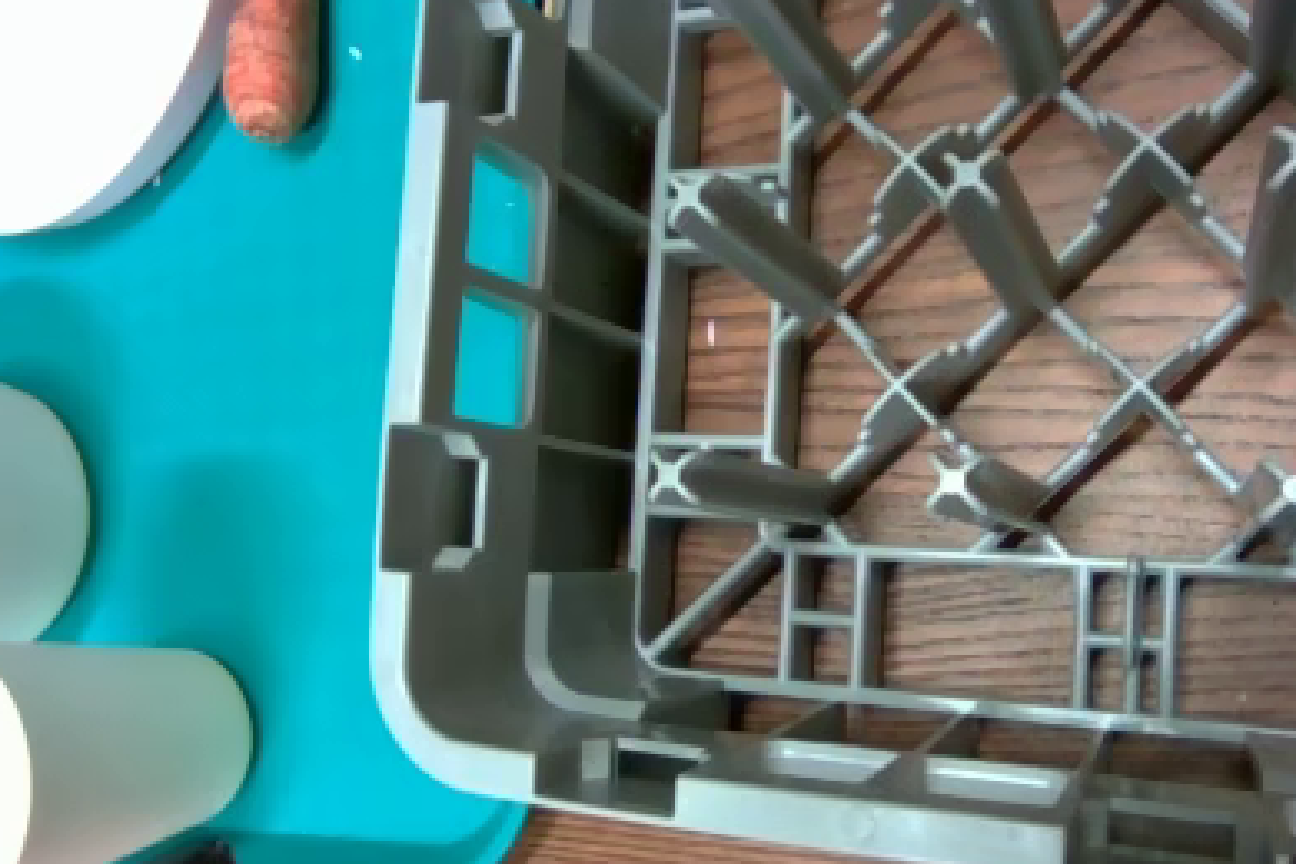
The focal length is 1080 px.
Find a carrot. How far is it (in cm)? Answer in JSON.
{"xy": [277, 28], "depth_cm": 33.6}
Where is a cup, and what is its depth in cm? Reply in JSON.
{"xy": [21, 782], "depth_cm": 27.3}
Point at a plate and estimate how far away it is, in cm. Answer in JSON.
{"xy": [54, 61], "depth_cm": 40.4}
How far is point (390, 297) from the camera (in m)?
0.34
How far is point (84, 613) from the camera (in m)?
0.39
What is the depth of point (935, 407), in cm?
26.4
